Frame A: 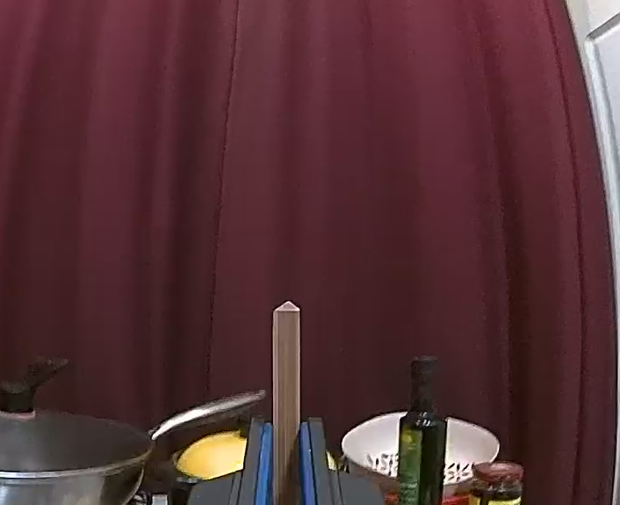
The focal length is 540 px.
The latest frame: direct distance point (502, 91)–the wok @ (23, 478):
105.9 cm
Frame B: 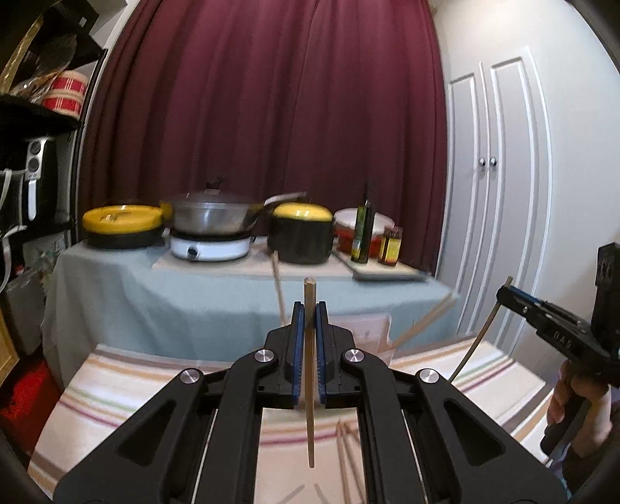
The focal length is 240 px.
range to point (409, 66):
89.7 cm
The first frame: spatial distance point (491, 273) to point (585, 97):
43.5 cm
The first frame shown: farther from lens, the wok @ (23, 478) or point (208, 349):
point (208, 349)
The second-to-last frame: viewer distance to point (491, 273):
102.5 cm
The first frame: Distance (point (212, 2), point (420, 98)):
44.9 cm
